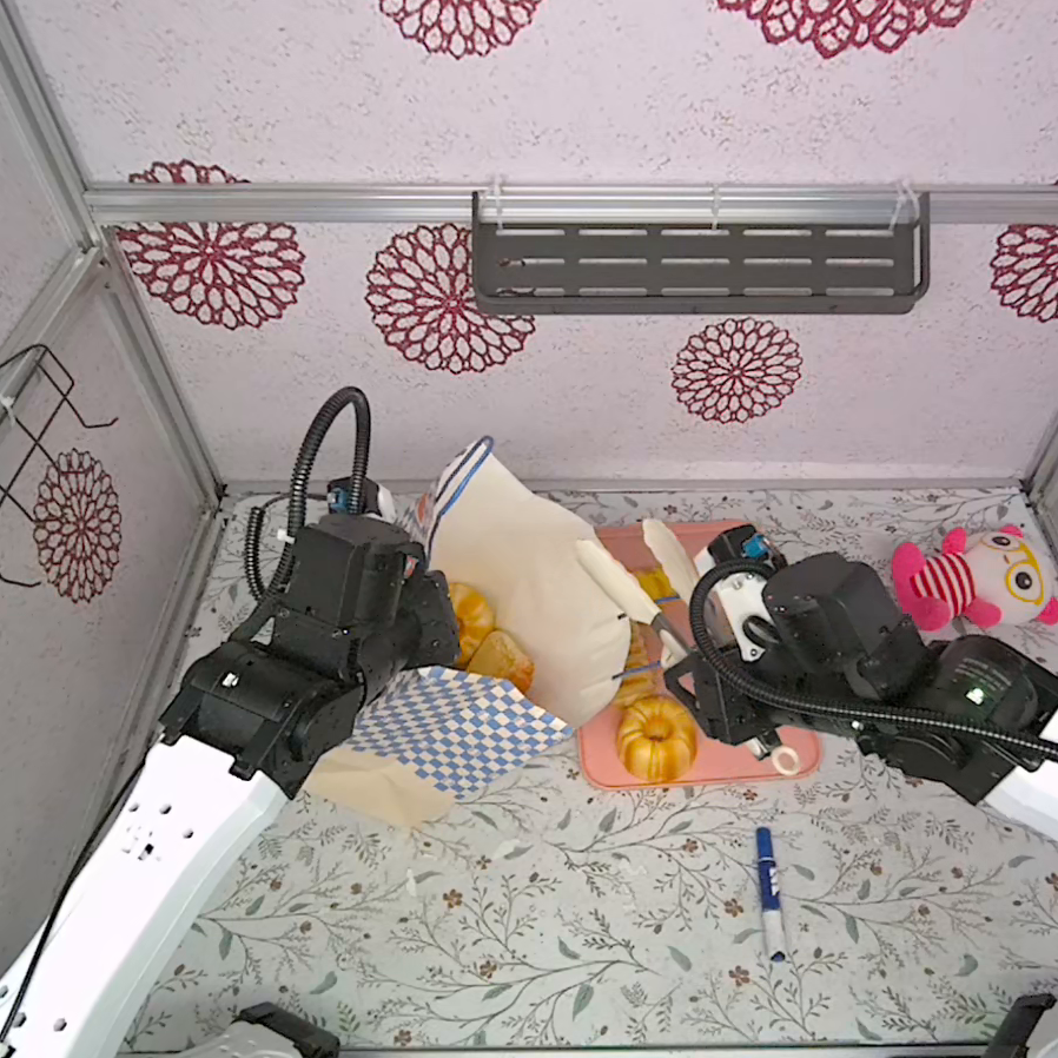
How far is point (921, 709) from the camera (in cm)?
47.8
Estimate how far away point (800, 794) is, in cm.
94.9
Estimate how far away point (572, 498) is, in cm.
123.2
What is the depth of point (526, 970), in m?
0.832
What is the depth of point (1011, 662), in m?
0.491
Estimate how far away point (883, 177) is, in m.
0.951
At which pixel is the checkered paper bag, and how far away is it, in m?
(420, 741), 0.807 m
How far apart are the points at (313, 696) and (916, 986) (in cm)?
65.3
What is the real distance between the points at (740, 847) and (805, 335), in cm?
62.9
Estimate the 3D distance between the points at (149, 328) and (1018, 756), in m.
1.049
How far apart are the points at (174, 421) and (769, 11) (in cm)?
85.5
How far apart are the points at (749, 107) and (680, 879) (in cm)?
78.4
